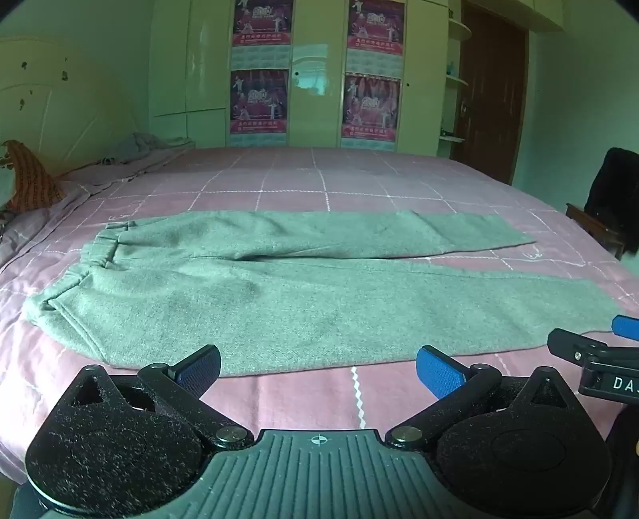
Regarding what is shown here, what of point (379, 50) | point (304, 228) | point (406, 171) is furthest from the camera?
point (379, 50)

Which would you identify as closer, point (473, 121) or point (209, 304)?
point (209, 304)

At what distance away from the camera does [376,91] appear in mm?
1804

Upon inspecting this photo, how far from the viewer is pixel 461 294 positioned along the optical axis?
0.34 m

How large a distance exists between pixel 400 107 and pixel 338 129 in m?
0.49

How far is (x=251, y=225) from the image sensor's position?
1.580 feet

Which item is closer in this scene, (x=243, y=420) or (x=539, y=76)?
(x=243, y=420)

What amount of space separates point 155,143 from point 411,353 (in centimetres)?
155.9

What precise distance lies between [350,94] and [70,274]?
2.03 metres

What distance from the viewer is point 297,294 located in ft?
1.09

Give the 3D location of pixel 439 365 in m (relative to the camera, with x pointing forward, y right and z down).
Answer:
(0.113, 0.047, 0.035)

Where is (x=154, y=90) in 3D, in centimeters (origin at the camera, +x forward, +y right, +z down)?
(164.9, -124.1, -138.2)

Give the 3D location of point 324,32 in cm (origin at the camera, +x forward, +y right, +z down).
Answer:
(155.2, 1.3, -167.9)

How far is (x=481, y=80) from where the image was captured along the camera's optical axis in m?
2.19

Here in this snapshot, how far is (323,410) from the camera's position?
21.4 cm

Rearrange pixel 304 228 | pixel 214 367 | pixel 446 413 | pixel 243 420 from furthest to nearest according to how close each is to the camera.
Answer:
pixel 304 228, pixel 243 420, pixel 214 367, pixel 446 413

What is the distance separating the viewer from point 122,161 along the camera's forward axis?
103.3 cm

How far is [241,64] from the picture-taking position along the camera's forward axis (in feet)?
5.37

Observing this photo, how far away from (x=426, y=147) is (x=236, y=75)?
1.48m

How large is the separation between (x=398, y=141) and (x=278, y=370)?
7.038 ft

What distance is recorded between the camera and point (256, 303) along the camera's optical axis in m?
0.32

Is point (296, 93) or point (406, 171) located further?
point (296, 93)

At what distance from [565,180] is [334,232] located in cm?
291.8
